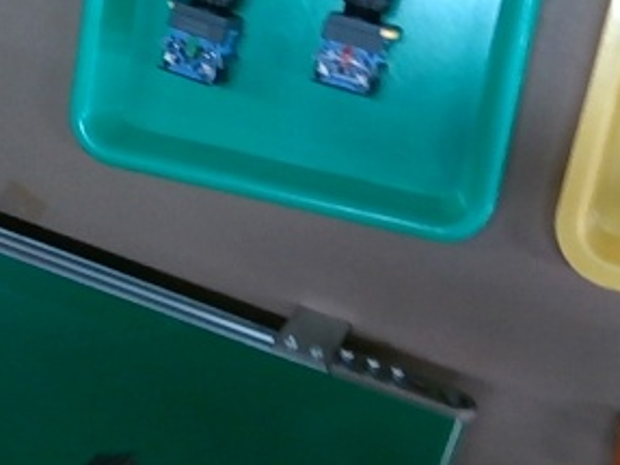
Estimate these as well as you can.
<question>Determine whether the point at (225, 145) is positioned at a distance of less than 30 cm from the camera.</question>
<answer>no</answer>
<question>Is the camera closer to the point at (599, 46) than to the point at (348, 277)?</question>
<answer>yes</answer>
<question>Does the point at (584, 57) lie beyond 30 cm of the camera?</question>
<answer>yes</answer>
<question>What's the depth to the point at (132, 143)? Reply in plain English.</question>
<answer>Looks like 51.4 cm.</answer>
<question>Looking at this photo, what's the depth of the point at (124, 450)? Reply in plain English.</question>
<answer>About 49.7 cm.</answer>
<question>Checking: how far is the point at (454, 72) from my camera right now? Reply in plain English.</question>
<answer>About 46.9 cm from the camera.</answer>
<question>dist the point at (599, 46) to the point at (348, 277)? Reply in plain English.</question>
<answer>Close to 20.2 cm.</answer>
